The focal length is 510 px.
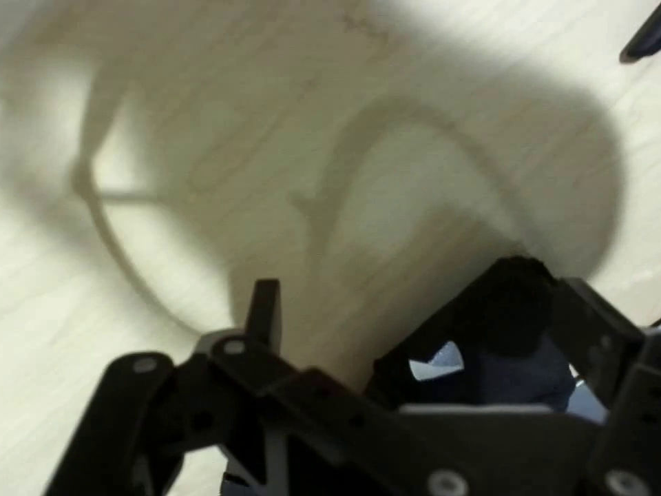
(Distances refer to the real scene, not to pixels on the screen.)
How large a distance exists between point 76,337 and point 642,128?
31.5 cm

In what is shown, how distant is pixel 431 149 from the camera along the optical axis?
9.88 inches

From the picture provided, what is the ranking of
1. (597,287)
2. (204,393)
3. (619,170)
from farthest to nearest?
(597,287) → (619,170) → (204,393)

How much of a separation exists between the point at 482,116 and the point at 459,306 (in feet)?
0.337

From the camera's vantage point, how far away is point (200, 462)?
1.031ft

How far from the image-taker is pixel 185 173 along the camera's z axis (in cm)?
23.2

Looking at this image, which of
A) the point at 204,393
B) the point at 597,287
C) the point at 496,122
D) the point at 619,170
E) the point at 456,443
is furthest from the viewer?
the point at 597,287

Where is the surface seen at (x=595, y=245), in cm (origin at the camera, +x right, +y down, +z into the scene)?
(15.4, -0.1, 29.6)

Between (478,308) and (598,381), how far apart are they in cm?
14.0

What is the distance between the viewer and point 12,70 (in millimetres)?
200

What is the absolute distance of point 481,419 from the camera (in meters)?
0.096

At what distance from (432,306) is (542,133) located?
0.111 metres

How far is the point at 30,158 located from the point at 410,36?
0.569 ft

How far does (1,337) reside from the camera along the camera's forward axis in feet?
0.826

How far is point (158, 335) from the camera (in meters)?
0.269

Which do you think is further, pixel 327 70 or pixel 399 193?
pixel 399 193

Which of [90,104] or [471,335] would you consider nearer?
[90,104]

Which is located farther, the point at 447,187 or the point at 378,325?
the point at 378,325

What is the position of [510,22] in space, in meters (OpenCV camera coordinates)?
(0.081, -0.102, 0.229)

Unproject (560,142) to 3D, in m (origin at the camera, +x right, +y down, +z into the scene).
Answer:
(0.119, -0.054, 0.262)

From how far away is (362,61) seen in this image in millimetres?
225

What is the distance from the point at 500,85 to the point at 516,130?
25 millimetres

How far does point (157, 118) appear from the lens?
0.219m
